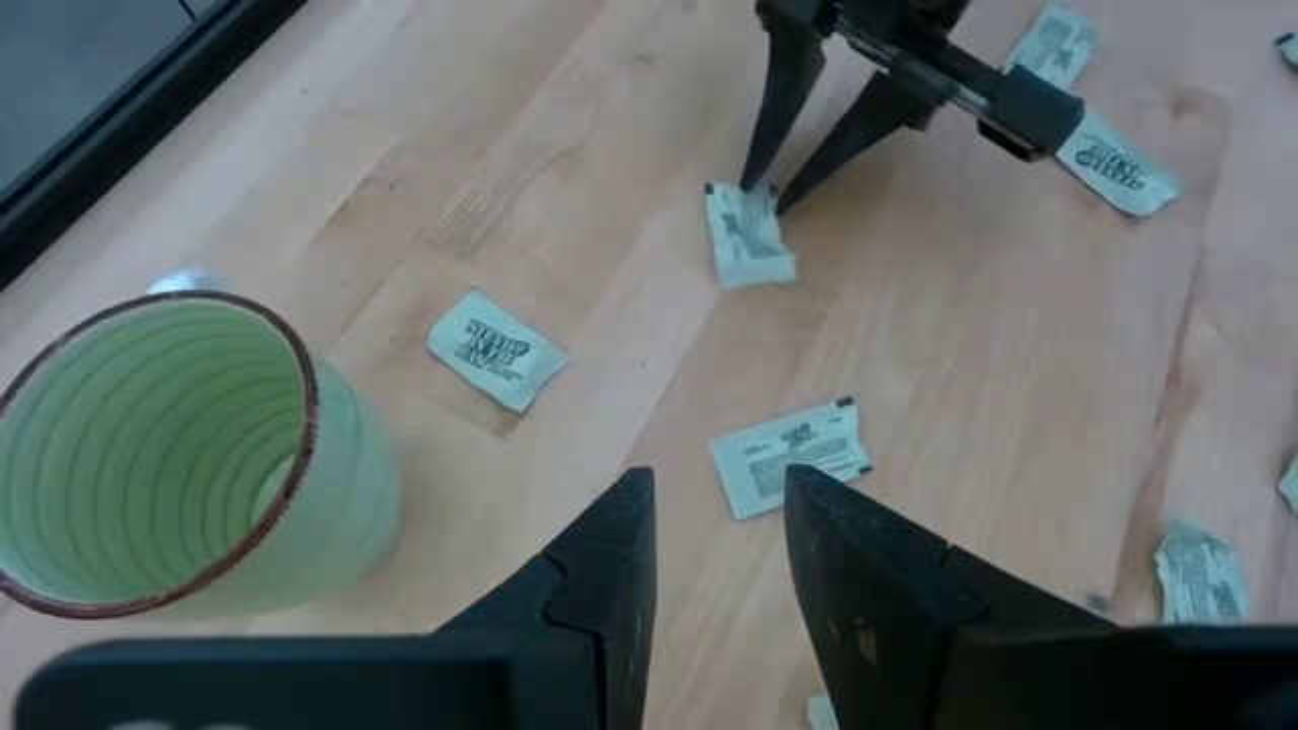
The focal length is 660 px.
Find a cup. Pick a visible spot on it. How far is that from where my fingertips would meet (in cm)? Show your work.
Where the fingertips would meet: at (714, 486), depth ≈ 11.0 cm
Cup: at (199, 489), depth ≈ 23.0 cm
Forward = object depth − fingertip depth = 23.0 − 11.0 = 12.0 cm
Right of the fingertips ≈ -17.1 cm
Down from the fingertips ≈ 2.3 cm
Straight-line distance = √(forward² + right² + down²) = √(12.0² + (-17.1)² + 2.3²) = 21.0 cm
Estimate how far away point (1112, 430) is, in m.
0.267
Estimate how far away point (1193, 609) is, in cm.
23.6
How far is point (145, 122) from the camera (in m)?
0.332
